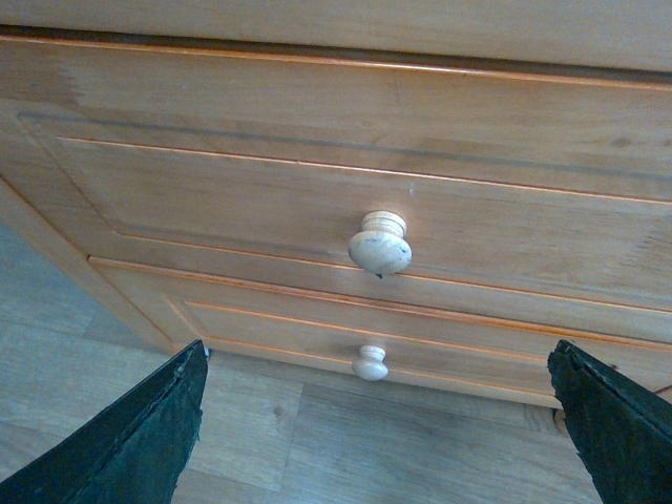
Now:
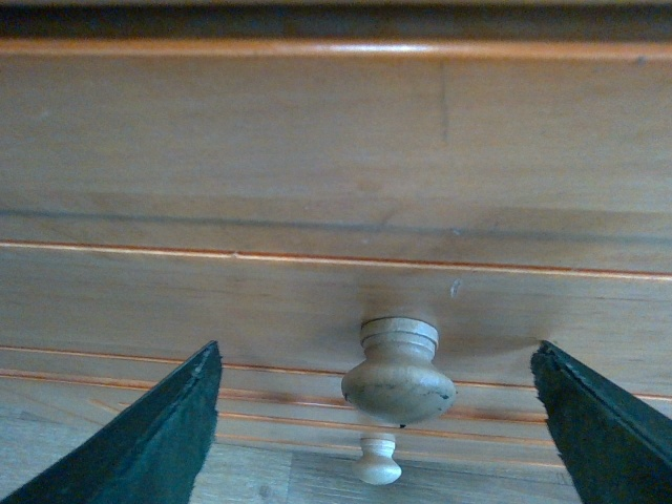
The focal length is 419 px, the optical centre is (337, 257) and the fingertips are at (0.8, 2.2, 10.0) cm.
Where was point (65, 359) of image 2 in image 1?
[165, 249]
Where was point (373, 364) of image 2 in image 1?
[365, 231]
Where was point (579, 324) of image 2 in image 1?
[482, 220]
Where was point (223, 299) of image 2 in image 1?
[285, 194]
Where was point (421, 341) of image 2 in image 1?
[395, 225]
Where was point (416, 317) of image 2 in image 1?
[393, 211]
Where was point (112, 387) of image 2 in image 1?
[189, 279]
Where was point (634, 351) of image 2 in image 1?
[519, 245]
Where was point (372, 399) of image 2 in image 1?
[363, 248]
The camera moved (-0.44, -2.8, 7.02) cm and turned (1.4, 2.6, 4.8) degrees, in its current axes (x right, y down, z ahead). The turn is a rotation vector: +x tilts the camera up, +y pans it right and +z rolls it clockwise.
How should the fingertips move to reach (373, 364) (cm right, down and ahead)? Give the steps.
Match in image 1: (365, 231)
Lens distortion: small
Without the rotation = (365, 231) rotated by (-1.4, -2.6, -4.8) degrees = (344, 240)
Parallax in y = 240 - 364 = -124 px
Pixels from centre = 240 - 257 = -17 px
Depth = (focal length × move down - pixels from centre × move ahead) / parallax = (419 × (-2.8) - (-17) × 7.02) / (-124) = (-1173.2 - (-119.34)) / (-124) = -1053.86 / (-124) = 8.5 cm
Right of the camera = (x - centre x) × depth / focal length = (373 - 337) × 8.5 / 419 = 0.7 cm
Down from the camera = (y - centre y) × depth / focal length = (364 - 257) × 8.5 / 419 = 2.2 cm
From the fingertips = (right, down, depth) - fingertips = (0.7, 2.2, 8.5) - (0.8, 2.2, 10.0) = (-0.1, 0.0, -1.5) cm
Between the fingers? yes
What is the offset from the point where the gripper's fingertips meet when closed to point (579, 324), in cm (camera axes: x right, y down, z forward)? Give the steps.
Match in image 1: (482, 220)
Lens distortion: small
Without the rotation = (482, 220) rotated by (-1.4, -2.6, -4.8) degrees = (458, 220)
Parallax in x = 458 - 579 = -121 px
Pixels from centre = 458 - 337 = 121 px
Depth = (focal length × move right - pixels from centre × move ahead) / parallax = (419 × (-0.44) - 121 × 7.02) / (-121) = (-184.36 - 849.42) / (-121) = -1033.78 / (-121) = 8.5 cm
Right of the camera = (x - centre x) × depth / focal length = (579 - 337) × 8.5 / 419 = 4.9 cm
Down from the camera = (y - centre y) × depth / focal length = (324 - 257) × 8.5 / 419 = 1.4 cm
From the fingertips = (right, down, depth) - fingertips = (4.9, 1.4, 8.5) - (0.8, 2.2, 10.0) = (4.1, -0.8, -1.5) cm
Between the fingers? maybe
